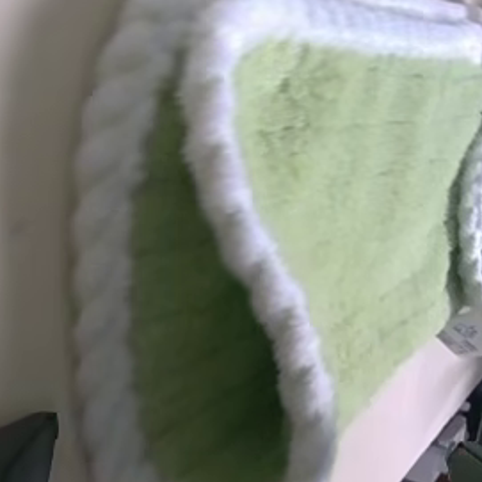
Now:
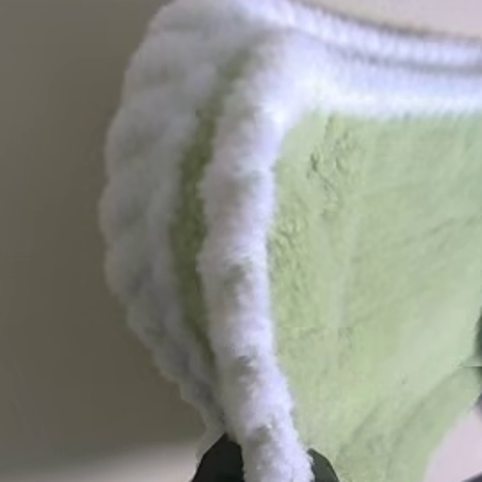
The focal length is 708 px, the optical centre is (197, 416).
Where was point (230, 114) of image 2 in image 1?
moved
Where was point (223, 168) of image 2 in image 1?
moved
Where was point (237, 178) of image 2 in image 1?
moved
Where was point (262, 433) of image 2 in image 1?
moved
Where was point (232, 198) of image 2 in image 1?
moved
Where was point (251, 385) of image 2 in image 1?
moved
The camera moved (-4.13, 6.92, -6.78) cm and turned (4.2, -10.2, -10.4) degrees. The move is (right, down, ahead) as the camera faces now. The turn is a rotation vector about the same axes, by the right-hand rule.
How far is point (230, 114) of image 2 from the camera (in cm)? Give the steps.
Same point in image 1: it moved, so can't triangulate
Depth ~ 10.7 cm
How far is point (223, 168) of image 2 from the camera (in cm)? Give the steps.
Same point in image 1: it moved, so can't triangulate
Depth ~ 10.4 cm
